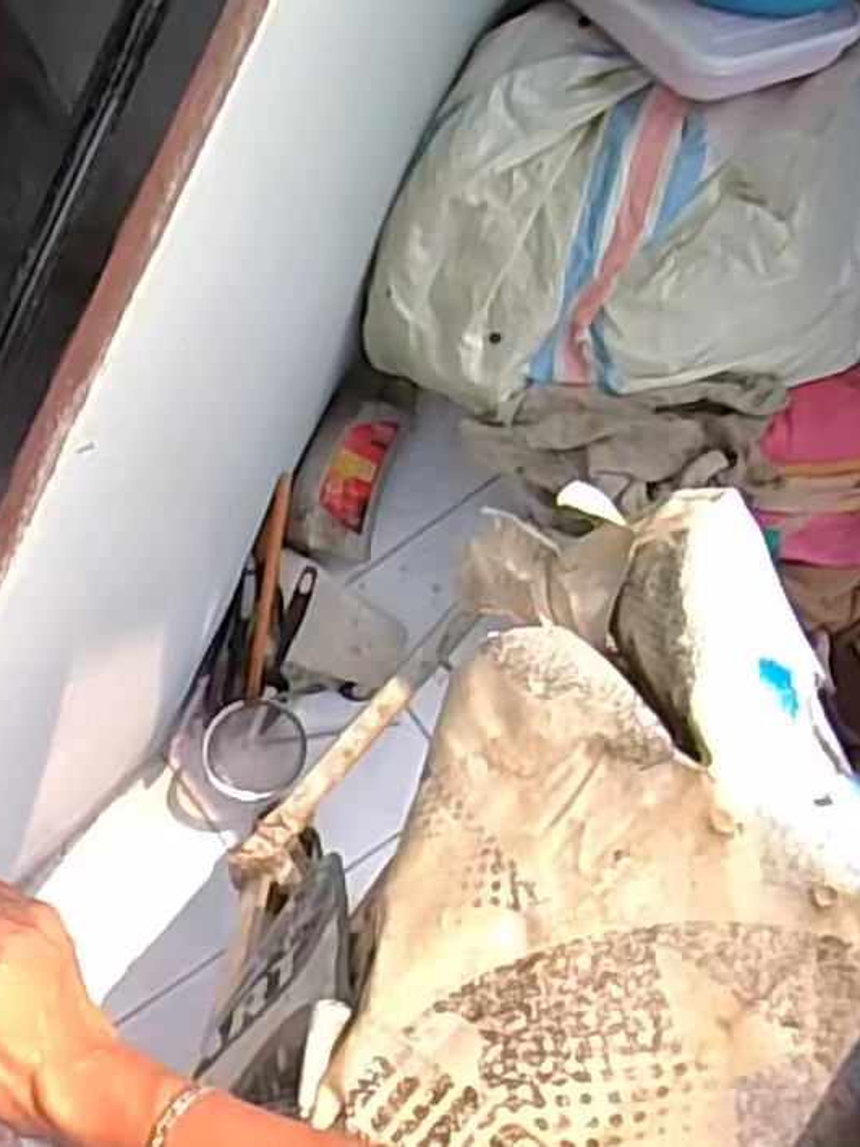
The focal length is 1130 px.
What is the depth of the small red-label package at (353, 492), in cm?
138.6
